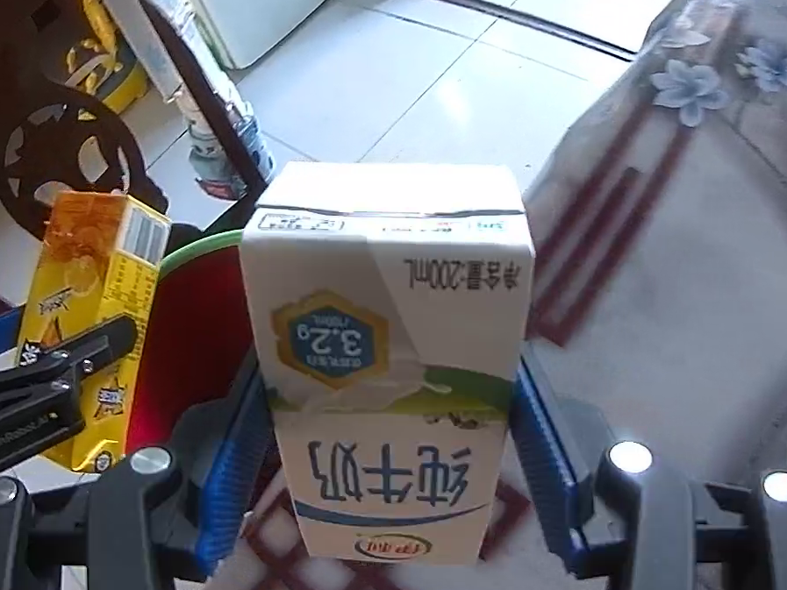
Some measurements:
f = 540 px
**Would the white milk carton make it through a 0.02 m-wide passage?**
No.

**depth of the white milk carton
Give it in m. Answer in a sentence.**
Along the camera's viewing axis, the white milk carton is 0.097 m out.

